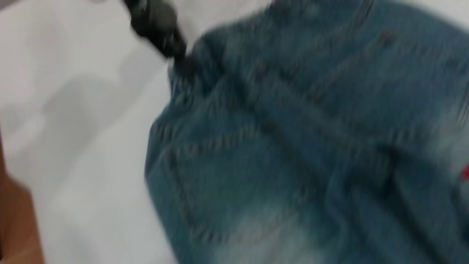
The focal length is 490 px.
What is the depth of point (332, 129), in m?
0.45
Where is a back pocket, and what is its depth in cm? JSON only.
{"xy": [238, 185], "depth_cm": 45.5}
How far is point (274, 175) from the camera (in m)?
0.45
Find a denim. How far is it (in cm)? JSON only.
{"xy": [308, 159], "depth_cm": 44.4}
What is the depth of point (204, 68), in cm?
55.7
